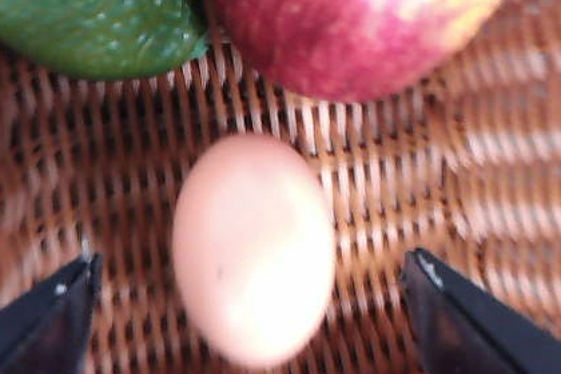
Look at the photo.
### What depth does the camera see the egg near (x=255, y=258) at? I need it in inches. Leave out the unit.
5.8

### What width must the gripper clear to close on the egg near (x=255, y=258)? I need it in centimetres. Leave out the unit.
4.2

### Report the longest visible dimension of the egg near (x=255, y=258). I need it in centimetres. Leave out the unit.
5.9

